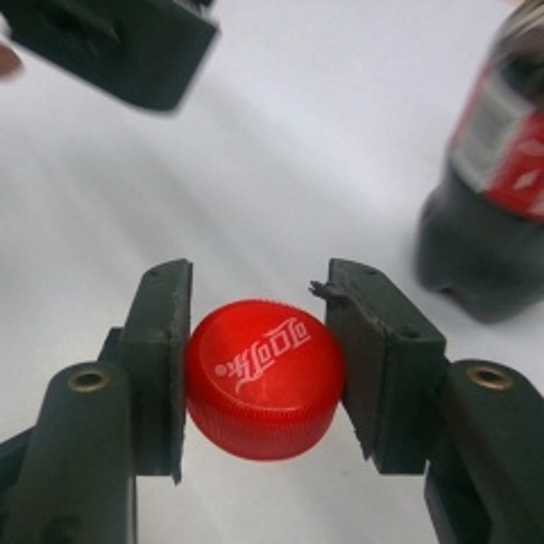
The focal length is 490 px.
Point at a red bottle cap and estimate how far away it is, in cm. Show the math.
Position in the image: (261, 377)
Endpoints: (265, 300), (265, 461)
Size in the image = 461 - 300 = 161 px
Physical size ≈ 2.9 cm
Distance from the camera = focal length * physical size / size in the image = 490 * 2.9 / 161 = 8.8 cm
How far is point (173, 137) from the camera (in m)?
0.279
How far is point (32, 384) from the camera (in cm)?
19.3
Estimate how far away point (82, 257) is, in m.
0.231
